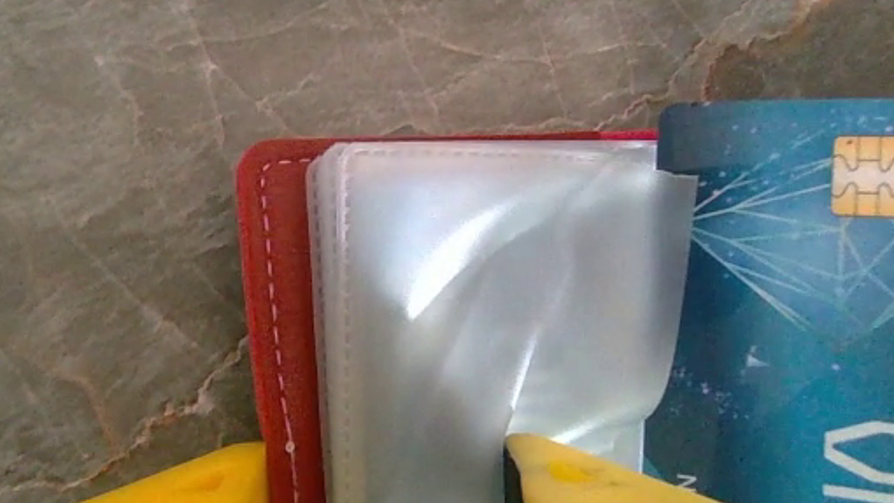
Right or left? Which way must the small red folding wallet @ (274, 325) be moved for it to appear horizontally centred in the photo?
Right
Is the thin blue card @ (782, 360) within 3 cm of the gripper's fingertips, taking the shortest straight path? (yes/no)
No
